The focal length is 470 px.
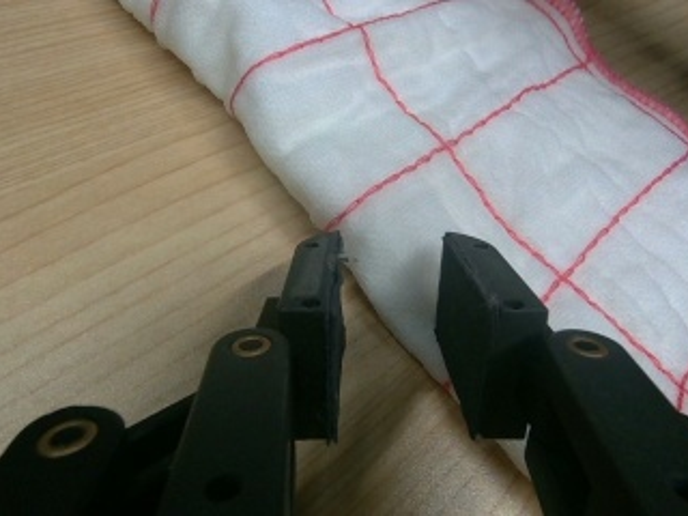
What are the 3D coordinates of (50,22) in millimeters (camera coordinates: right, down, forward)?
(-92, -74, 147)

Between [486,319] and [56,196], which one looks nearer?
[486,319]

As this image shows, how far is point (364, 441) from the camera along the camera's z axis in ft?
0.323

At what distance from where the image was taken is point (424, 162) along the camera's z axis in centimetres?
12.8

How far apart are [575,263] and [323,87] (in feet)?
0.277

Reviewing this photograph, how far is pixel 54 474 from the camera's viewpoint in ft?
0.169

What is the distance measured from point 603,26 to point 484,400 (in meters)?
0.200

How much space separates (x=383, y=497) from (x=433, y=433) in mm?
17

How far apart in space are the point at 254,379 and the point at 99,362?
0.053 m

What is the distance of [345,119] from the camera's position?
127mm

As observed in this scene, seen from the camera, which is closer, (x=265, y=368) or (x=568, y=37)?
(x=265, y=368)

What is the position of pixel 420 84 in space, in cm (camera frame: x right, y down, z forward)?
(2.3, -5.1, 13.8)

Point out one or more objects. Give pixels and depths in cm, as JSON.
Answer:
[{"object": "cloth", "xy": [495, 151], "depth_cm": 13.8}]

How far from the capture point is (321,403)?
7.5 cm

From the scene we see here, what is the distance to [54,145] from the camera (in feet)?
0.406

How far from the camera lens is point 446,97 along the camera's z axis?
0.140m

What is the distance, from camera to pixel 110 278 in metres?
0.108

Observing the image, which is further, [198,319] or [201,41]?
[201,41]
